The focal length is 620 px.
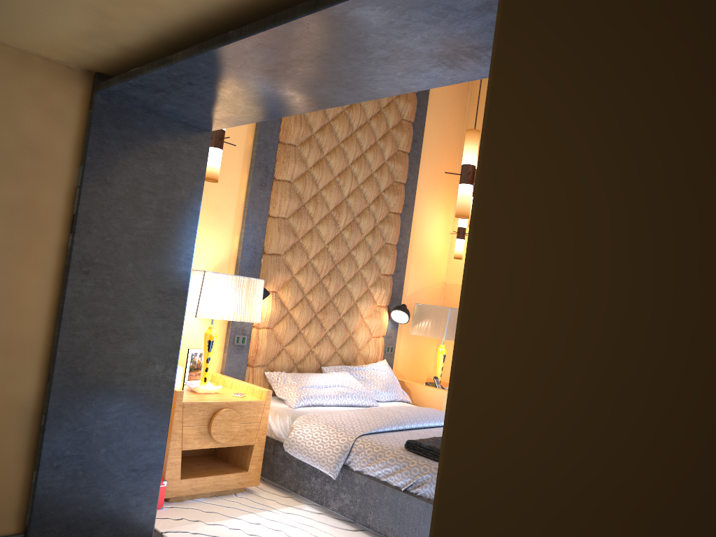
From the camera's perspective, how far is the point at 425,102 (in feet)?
19.8

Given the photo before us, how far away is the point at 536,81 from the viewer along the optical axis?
0.51 m

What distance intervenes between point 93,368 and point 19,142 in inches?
39.5

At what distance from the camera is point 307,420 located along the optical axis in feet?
13.8

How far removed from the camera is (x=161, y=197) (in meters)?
2.94

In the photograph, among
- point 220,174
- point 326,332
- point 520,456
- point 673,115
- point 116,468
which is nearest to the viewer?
point 673,115

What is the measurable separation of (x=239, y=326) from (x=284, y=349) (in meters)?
0.47

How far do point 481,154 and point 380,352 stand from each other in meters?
5.28

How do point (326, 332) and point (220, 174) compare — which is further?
point (326, 332)

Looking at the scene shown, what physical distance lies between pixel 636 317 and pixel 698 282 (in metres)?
0.05

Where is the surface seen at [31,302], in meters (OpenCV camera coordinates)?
(-1.37, 0.09, 2.60)

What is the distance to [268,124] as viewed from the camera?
477 cm

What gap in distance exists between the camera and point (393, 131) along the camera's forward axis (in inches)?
225

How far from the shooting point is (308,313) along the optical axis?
512 centimetres

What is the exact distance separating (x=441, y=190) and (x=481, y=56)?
4.65 metres

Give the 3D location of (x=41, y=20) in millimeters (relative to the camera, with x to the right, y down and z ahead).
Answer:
(-1122, -925, 2198)

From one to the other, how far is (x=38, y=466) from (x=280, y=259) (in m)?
2.58

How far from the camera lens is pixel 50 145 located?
2612 millimetres

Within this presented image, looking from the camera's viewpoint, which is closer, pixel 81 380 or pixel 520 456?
pixel 520 456

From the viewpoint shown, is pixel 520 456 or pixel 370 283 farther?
pixel 370 283

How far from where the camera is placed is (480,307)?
518mm

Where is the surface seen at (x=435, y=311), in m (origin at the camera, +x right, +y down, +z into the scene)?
(0.72, 0.28, 5.71)

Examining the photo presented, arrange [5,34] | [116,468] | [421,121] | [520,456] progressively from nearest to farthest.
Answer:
[520,456] → [5,34] → [116,468] → [421,121]
